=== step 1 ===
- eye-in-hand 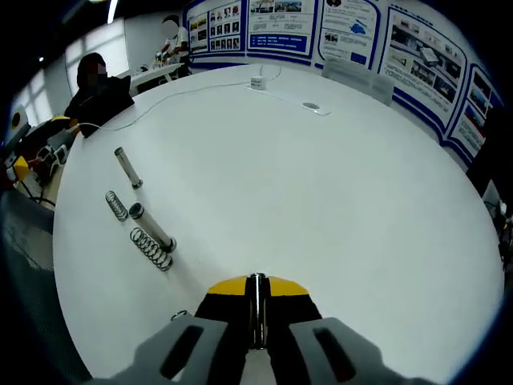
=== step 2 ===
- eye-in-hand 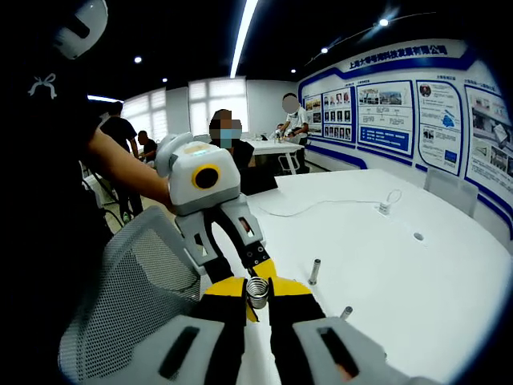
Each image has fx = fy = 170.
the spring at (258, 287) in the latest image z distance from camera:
10.8cm
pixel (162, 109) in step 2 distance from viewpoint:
363.2cm
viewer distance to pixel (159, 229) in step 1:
11.3cm
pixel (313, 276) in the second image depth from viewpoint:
27.0cm
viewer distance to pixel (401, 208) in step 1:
17.1cm
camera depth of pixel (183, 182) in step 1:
18.0cm
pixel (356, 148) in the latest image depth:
263.8cm
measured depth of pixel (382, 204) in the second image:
46.9cm
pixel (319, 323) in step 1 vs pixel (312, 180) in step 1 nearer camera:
pixel (319, 323) in step 1
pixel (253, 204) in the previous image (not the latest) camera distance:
16.6cm
